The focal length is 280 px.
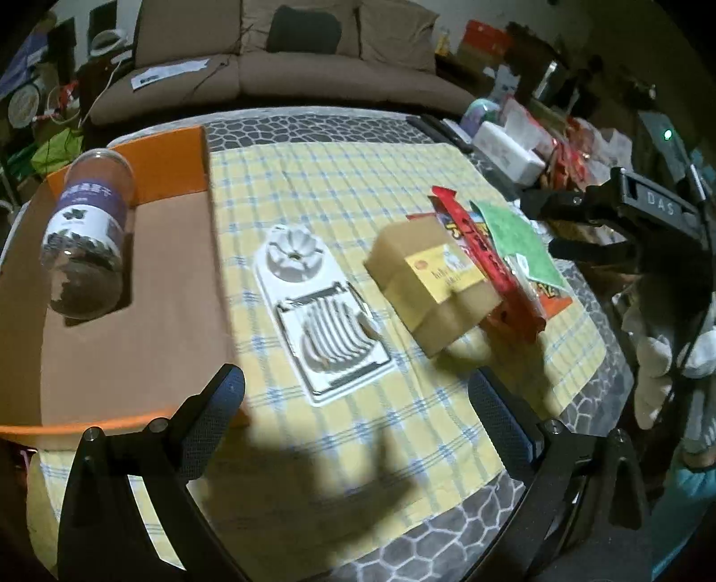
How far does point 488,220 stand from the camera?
0.38m

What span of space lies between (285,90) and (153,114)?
0.50 metres

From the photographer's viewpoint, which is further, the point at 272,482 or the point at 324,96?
the point at 324,96

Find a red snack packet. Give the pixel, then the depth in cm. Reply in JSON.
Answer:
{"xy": [483, 251], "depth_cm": 31.9}

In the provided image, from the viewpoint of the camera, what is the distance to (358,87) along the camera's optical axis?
0.91 m

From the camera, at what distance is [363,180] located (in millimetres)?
393

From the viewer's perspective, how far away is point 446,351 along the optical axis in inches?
10.31

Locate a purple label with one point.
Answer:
(85, 242)

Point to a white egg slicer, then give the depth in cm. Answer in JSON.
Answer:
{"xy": [318, 309], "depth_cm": 23.7}

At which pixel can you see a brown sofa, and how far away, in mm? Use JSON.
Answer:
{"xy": [278, 76], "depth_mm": 769}

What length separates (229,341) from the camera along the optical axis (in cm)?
21.5

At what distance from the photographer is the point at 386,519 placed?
0.520ft

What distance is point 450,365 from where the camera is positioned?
0.25 meters

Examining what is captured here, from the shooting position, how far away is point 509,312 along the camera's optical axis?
0.911 ft

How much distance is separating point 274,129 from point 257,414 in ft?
1.55

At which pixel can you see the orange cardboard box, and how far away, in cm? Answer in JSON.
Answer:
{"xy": [170, 170], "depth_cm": 25.9}

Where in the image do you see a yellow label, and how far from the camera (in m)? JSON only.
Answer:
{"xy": [434, 282], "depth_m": 0.228}

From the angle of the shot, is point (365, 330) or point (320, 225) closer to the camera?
point (365, 330)

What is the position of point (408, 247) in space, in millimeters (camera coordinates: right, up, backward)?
(48, 38, -246)

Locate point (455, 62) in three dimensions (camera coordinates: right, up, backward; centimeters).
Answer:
(63.4, 143.3, -122.0)

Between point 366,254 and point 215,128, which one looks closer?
point 366,254

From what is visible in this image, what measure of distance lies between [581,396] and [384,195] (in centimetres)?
40.9

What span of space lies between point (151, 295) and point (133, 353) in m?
0.06
